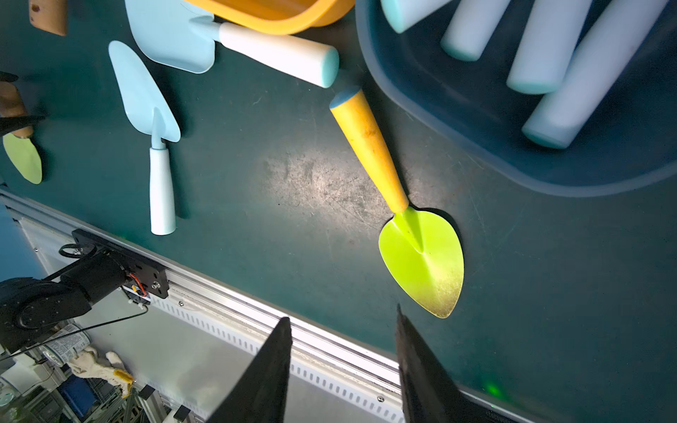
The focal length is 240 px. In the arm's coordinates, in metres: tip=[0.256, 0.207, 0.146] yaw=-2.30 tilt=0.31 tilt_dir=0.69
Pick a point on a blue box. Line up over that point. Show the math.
Blue box: at (549, 180)
Where the gripper would land: (390, 203)
Gap right in the image ≈ 0.081 m
Gap up in the image ≈ 0.046 m
Image right, in the arm's axes = (cos(yaw), sin(yaw)) = (cos(-2.30), sin(-2.30)) = (-0.666, -0.746)
Image up, in the arm's axes = (-sin(yaw), cos(yaw)) = (0.746, -0.666)
Move = gap right · image right + gap up · image up = 0.081 · (-0.666, -0.746) + 0.046 · (0.746, -0.666) = (-0.020, -0.091) m
Target = tip + move = (0.256, 0.207) + (-0.020, -0.091) = (0.236, 0.116) m
Distance to move = √((-0.020)² + (-0.091)²) = 0.093 m
Lined up before the move (within 0.02 m)? 0.093 ≥ 0.02, so no
